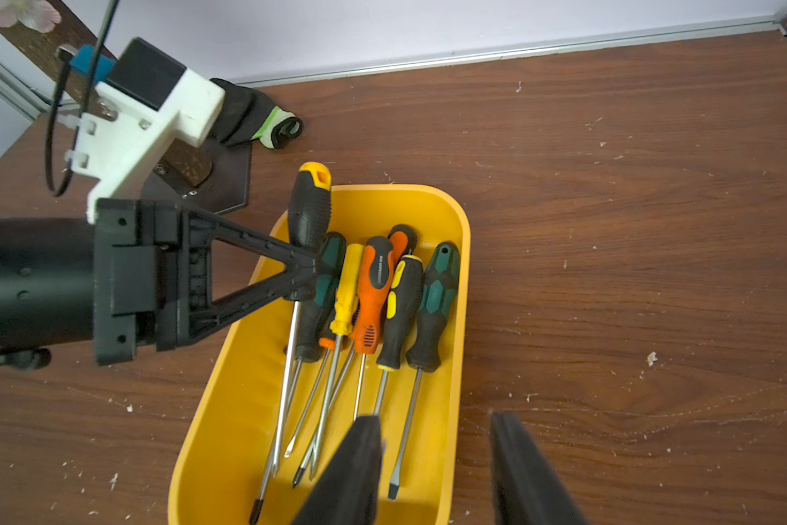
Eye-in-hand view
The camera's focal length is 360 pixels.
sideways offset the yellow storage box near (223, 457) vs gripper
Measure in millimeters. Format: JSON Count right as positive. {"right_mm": -134}
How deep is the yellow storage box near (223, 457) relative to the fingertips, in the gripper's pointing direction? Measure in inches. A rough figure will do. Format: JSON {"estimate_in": 4}
